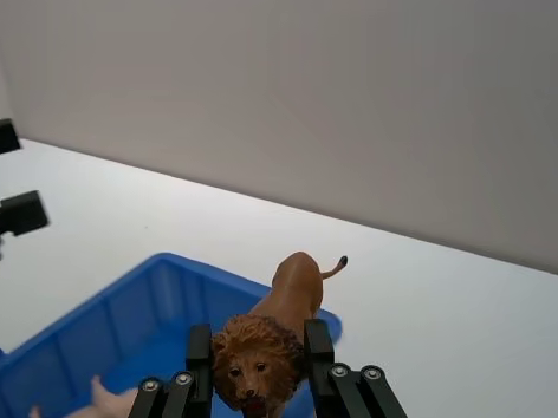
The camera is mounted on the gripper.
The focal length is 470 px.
Input: Say which is nearer to the lens: the point at (305,47) or the point at (179,359).
Output: Looks like the point at (179,359).
Input: How much greater is the camera distance to the point at (64,40) than to the point at (363,156)? Answer in centimeters.
Output: The point at (64,40) is 17.4 cm farther back.
Input: How far is the point at (344,122) from where the picture was taken? Answer in centimeters.
Output: 54.2 cm, roughly.
Input: Tell me the distance from the viewpoint to the point at (406,151). Answer in centimeters.
Output: The point at (406,151) sits about 52.0 cm away.
